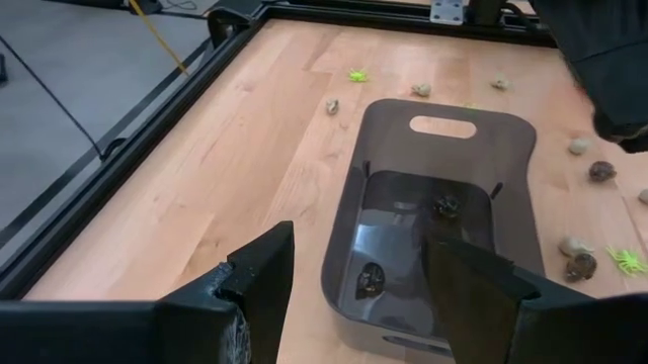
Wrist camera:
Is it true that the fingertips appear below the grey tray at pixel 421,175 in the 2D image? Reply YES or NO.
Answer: YES.
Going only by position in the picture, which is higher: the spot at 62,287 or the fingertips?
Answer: The fingertips.
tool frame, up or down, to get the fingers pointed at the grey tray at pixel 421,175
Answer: Down.
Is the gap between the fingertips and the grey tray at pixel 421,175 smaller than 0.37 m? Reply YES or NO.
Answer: YES.
